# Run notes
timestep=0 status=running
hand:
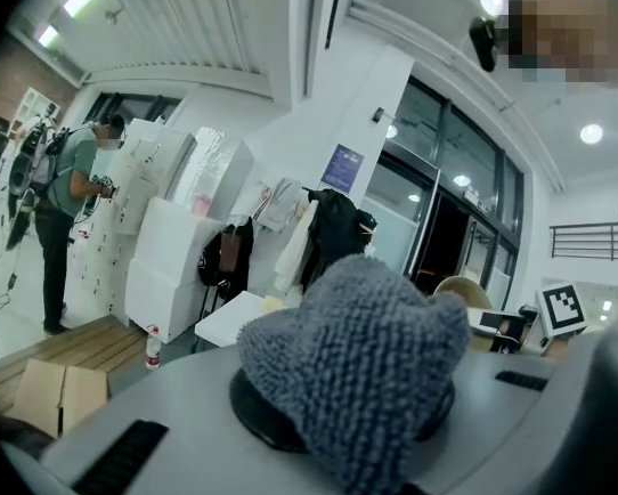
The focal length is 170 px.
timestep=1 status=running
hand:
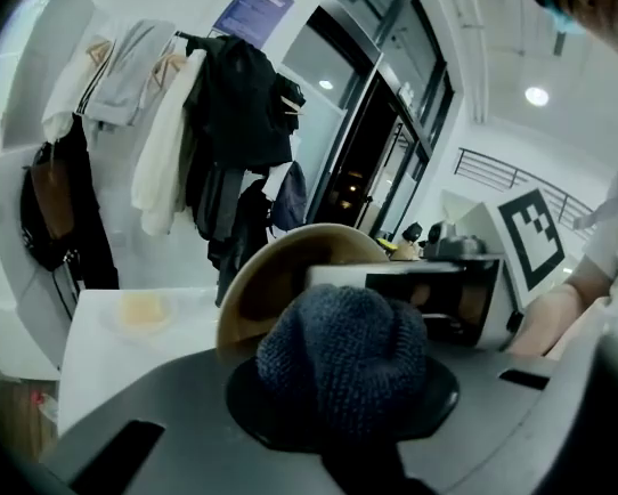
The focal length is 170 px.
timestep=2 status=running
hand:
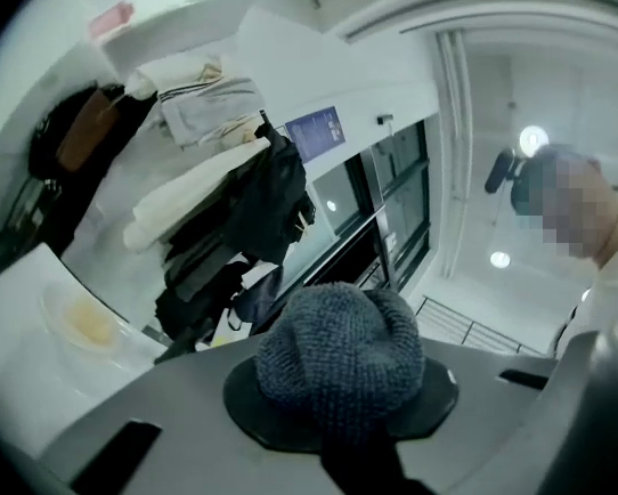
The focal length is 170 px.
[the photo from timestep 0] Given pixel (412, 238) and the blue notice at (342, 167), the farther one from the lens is pixel (412, 238).
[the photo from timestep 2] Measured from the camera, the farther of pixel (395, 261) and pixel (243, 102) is pixel (395, 261).
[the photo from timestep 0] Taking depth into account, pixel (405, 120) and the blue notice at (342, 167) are 5.5 feet apart.
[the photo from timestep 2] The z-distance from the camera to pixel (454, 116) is 5.8 feet.
